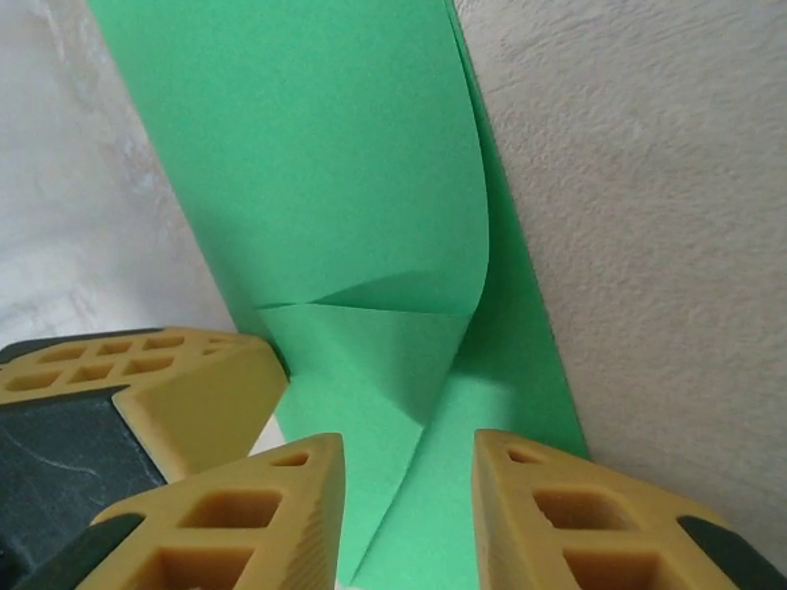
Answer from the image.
Teleop check — nudging the hand 70 millimetres forward, would it still be short of the green paper sheet at (x=300, y=79)?
Answer:
nope
What lateral and vertical jog brings the TCP onto the line toward the green paper sheet at (x=300, y=79)? Answer in mm. No need to be exact. Write numbers in words.
Answer:
twenty millimetres to the left, then fifty-nine millimetres up
